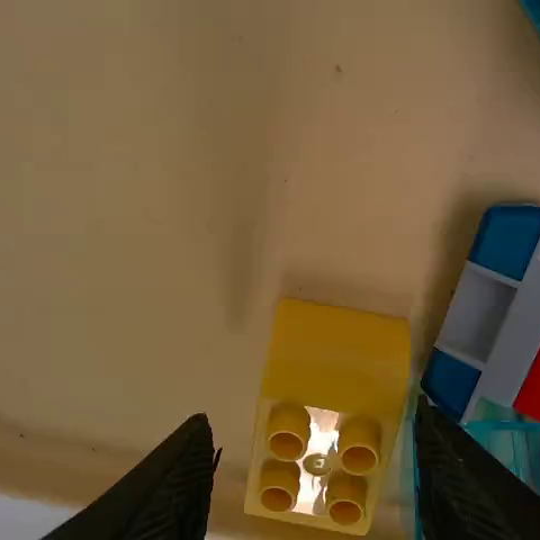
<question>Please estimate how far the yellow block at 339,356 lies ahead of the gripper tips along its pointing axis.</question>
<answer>Looks like 0.4 inches.</answer>
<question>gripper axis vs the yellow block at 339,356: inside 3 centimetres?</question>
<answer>Yes.</answer>
